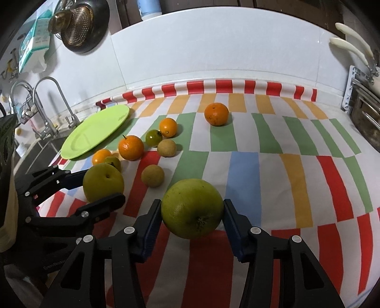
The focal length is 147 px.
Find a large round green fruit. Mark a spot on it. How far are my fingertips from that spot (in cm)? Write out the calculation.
Where the fingertips would meet: at (193, 203), depth: about 12.9 cm
Large round green fruit: at (192, 209), depth: about 9.1 cm
Ahead = object depth - fingertip depth = 9.1 - 12.9 = -3.8 cm
Right of the fingertips: about -0.1 cm
Down from the fingertips: about -0.7 cm
Straight-line distance = sqrt(ahead^2 + right^2 + down^2) = sqrt((-3.8)^2 + (-0.1)^2 + (-0.7)^2) = 3.9 cm
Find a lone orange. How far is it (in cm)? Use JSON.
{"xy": [216, 114], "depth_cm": 22.6}
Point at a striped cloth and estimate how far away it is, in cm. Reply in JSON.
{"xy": [242, 170], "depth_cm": 17.4}
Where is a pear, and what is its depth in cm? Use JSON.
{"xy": [103, 182], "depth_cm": 12.4}
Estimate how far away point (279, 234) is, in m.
0.11
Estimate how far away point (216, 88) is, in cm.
34.1
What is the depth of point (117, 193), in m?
0.13
